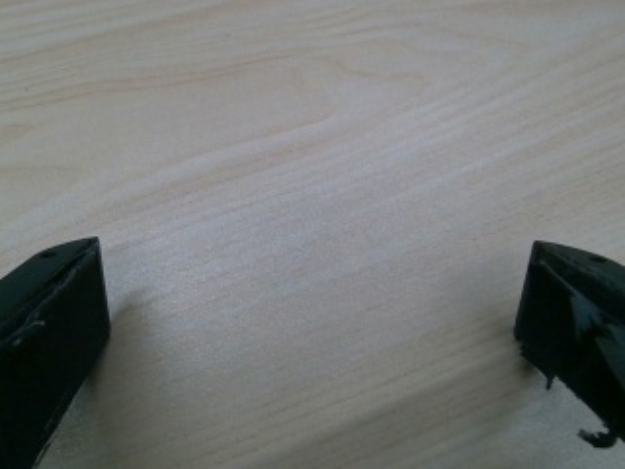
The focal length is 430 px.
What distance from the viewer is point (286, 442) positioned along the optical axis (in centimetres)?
9.0

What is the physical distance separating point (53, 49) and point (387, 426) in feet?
0.498

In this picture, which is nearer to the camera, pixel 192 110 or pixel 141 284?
pixel 141 284

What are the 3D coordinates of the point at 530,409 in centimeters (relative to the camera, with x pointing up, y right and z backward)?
(-3.8, 4.7, -9.6)

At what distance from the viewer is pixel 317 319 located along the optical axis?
4.00 inches

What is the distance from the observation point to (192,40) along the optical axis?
0.140m

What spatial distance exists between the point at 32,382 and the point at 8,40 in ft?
0.428

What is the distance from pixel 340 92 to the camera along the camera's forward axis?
0.133 meters

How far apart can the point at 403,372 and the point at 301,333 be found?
0.024 meters

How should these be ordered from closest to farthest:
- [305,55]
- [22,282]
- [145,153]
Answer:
[22,282] < [145,153] < [305,55]

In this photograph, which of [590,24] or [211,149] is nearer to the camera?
[211,149]

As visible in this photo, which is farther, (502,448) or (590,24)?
(590,24)

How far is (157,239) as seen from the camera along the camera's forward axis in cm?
10.7

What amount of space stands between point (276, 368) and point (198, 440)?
22mm

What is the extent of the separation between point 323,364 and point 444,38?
0.116 m

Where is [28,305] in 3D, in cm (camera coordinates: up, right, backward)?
(-1.1, -4.4, -6.2)

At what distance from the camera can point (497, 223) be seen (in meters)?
0.116

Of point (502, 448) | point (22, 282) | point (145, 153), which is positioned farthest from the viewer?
point (145, 153)

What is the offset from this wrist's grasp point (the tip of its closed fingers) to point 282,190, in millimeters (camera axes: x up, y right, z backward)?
(20, -7, -2)

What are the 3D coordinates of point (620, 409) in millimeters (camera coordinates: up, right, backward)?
(-24, 42, -62)

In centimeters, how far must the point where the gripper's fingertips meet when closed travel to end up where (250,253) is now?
1.6

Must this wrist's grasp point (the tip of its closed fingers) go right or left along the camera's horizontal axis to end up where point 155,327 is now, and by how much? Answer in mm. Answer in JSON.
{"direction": "left", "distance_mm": 36}

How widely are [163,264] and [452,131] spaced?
0.298 ft

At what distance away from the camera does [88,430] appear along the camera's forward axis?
87 mm

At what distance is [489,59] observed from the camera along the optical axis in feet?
0.470

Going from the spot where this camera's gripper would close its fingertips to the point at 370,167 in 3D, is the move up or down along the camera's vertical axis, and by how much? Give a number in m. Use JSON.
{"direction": "up", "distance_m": 0.027}

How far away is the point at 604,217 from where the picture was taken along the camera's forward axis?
0.119 meters
